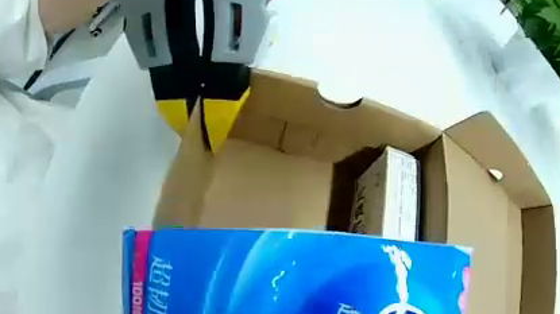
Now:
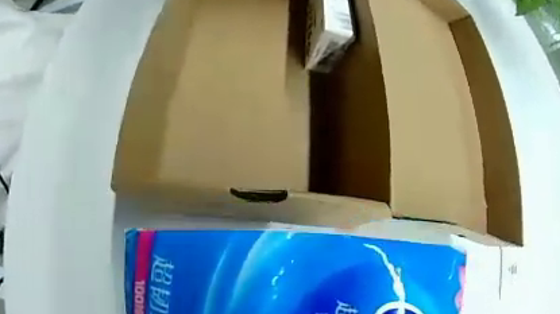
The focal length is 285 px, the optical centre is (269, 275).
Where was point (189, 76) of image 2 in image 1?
out of view
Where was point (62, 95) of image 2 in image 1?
[48, 294]
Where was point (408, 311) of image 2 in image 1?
moved
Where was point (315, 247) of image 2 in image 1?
moved
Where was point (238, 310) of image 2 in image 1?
moved
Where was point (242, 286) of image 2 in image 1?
moved
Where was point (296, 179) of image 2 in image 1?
out of view
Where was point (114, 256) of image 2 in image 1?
out of view
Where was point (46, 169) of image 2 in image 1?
out of view
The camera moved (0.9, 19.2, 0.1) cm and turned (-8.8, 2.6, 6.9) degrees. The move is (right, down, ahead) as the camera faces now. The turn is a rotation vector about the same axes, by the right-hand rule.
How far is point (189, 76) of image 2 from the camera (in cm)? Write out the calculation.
In image 1: out of view, so can't triangulate
Estimated depth ≈ 20.3 cm
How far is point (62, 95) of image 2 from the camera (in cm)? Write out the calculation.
In image 1: (48, 294)
Lens distortion: too large to triangulate
Estimated depth ≈ 18.3 cm
